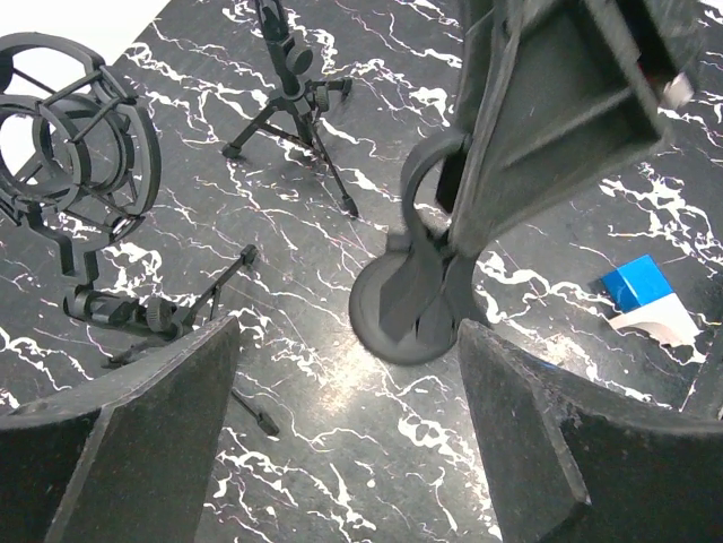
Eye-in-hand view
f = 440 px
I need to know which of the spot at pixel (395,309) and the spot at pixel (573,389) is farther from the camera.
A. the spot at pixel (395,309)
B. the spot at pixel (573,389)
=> A. the spot at pixel (395,309)
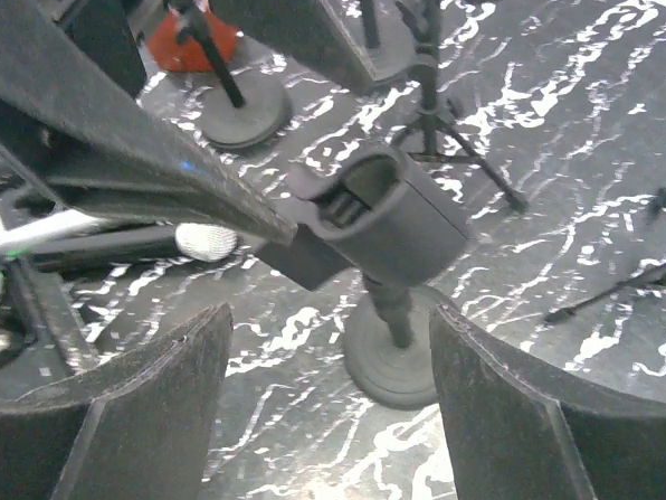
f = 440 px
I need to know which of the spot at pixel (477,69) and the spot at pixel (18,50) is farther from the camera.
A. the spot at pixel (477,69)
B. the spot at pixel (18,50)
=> A. the spot at pixel (477,69)
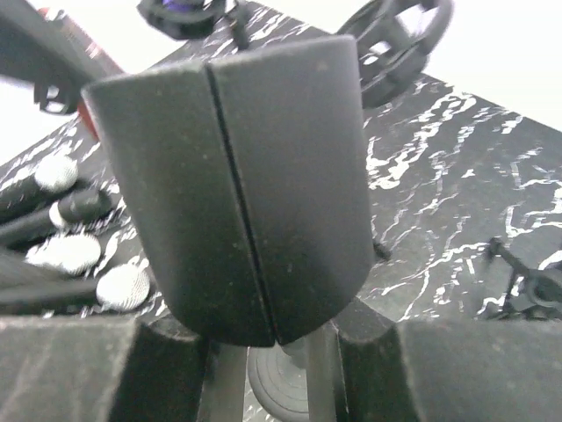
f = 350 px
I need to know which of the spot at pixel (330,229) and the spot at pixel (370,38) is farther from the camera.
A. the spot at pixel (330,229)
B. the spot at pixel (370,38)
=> B. the spot at pixel (370,38)
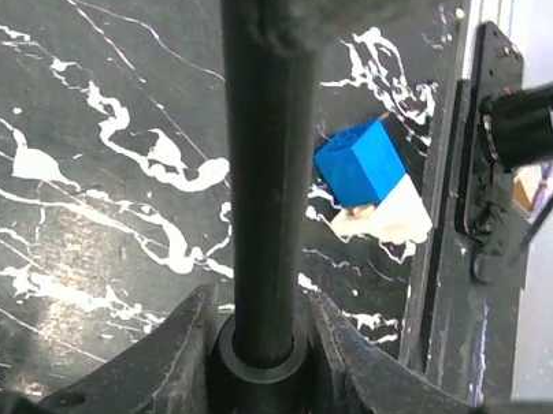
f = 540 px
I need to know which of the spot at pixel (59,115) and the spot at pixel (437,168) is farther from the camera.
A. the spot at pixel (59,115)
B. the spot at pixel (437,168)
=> B. the spot at pixel (437,168)
